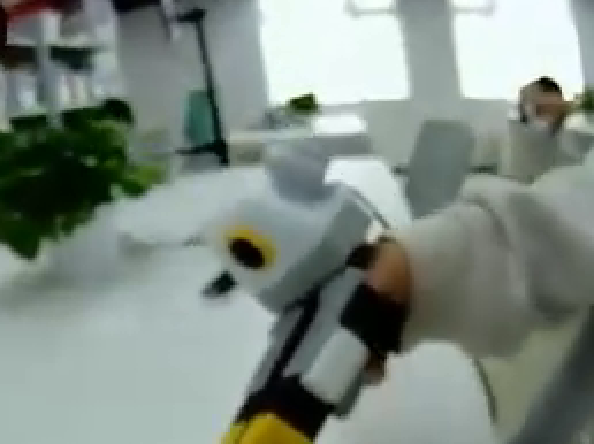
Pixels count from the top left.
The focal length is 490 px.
Q: How far does the spot at pixel 334,42 lie from the point of view of this shot? [centimetres] Leave out the unit.
A: 518
Q: Find the distance between the spot at pixel 77,205 and the camera. [centimetres] Leave out the unit.
A: 74
Q: From where this photo was taken, how far away is the spot at pixel 475,72? [centimetres] Leave out the unit.
A: 507
Q: Of the spot at pixel 503,201 and the spot at pixel 470,100, which is a longer way from the camera?
A: spot at pixel 470,100
Q: Is the distance from the camera to the spot at pixel 134,245 smaller than the distance from the camera to the spot at pixel 284,166? True or false?
A: False.
Q: Please compute the straight-line distance between the spot at pixel 134,245 and the spot at pixel 503,201. [centimetres] Leave out the unit.
A: 86
Q: Find the distance between the spot at pixel 77,205 and the spot at pixel 284,166. [centimetres] Leave out the unit.
A: 59
